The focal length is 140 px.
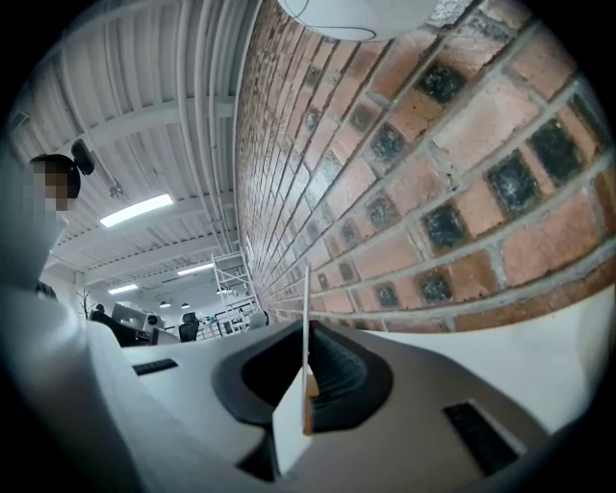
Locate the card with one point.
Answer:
(306, 337)

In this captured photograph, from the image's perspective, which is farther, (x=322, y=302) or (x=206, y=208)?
(x=206, y=208)

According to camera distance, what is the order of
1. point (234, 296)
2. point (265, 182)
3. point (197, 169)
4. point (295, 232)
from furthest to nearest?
point (234, 296) > point (197, 169) > point (265, 182) > point (295, 232)

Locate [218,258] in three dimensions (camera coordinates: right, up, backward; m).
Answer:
(-1.720, -0.274, -2.542)

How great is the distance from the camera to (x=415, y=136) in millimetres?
115

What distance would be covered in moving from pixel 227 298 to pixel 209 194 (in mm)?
1900

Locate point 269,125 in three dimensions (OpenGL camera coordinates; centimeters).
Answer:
(-13.5, 42.3, -42.3)

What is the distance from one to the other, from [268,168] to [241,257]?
3.05 m

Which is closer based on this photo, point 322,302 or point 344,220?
point 344,220

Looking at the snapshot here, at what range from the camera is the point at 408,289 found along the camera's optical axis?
6.71 inches

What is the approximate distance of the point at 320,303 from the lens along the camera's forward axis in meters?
0.41

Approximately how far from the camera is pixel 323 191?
0.920ft

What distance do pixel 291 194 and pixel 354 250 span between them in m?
0.26

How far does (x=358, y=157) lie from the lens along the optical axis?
0.19m

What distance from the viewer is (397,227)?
16.9 cm

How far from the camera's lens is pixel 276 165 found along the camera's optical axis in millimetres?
448

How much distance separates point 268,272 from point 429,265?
0.97 metres

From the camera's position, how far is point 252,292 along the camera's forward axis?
2602mm
